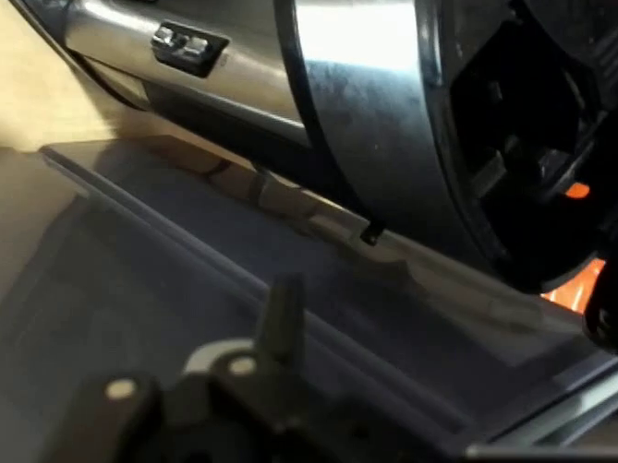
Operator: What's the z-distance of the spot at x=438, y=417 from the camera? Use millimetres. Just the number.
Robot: 178
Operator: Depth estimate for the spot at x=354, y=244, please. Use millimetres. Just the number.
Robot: 281
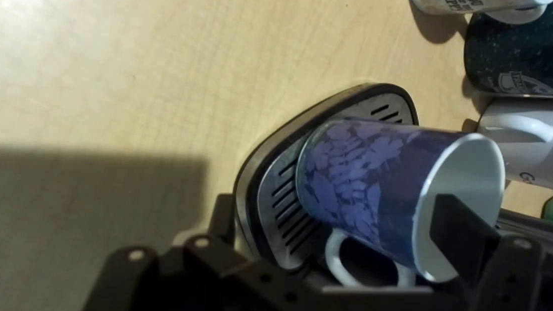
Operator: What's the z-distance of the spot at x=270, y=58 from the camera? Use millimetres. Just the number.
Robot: 236
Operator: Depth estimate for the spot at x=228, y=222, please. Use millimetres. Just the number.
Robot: 130
